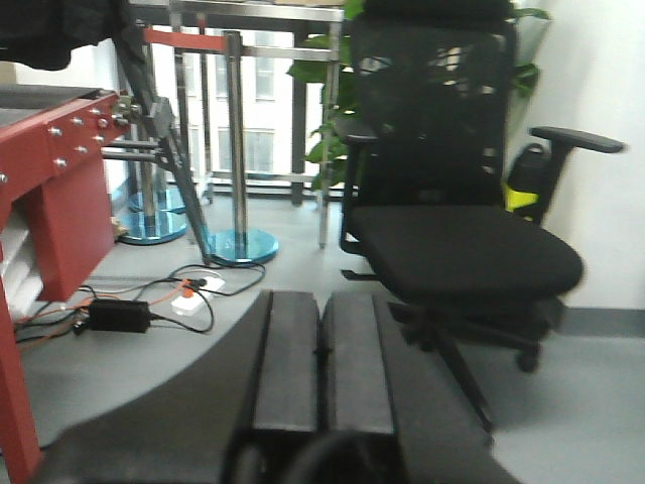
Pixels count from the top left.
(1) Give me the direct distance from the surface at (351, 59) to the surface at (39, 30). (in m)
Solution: 0.74
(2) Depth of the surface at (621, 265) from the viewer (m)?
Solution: 1.52
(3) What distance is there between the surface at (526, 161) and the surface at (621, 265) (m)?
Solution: 0.45
